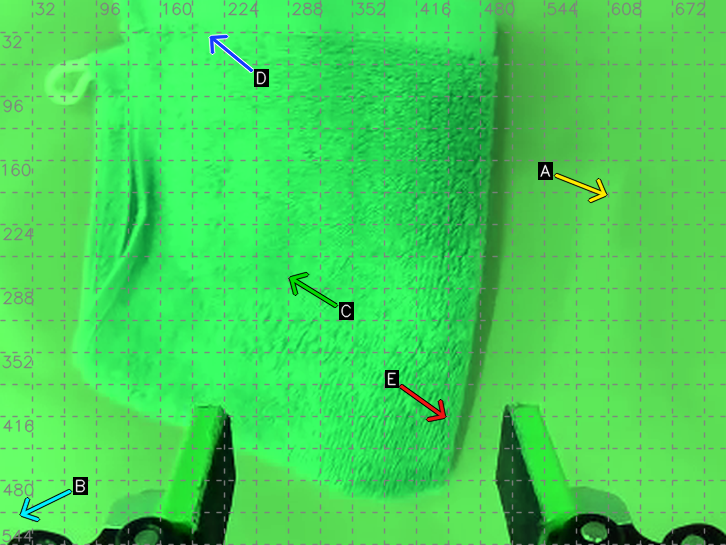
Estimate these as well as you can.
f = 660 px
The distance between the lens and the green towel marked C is 23cm.
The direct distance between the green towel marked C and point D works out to 9cm.
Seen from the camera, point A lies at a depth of 21cm.
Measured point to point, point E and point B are 35cm apart.
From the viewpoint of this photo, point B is 41cm away.
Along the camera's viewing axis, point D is 21cm out.
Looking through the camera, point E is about 23cm away.
